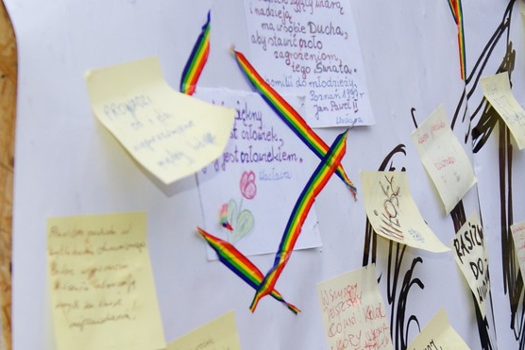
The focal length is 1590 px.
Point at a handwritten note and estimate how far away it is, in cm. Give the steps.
Location: (254, 176)
Edge pixels: (245, 93), (262, 254)
Size in pixels = √((262 − 245)² + (254 − 93)²) = 162 px
Physical size ≈ 9.2 cm
Distance from the camera = focal length × physical size / size in pixels = 1590 × 9.2 / 162 = 90.3 cm
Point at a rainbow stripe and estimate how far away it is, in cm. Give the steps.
Location: (301, 213)
Edge pixels: (251, 310), (345, 131)
Size in pixels = √((345 − 251)² + (310 − 131)²) = 202 px
Physical size ≈ 12.0 cm
Distance from the camera = focal length × physical size / size in pixels = 1590 × 12.0 / 202 = 94.5 cm
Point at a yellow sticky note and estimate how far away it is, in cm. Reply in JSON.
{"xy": [102, 288], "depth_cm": 82.0}
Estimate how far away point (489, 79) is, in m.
1.166
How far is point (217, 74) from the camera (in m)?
0.889
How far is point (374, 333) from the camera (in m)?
1.007
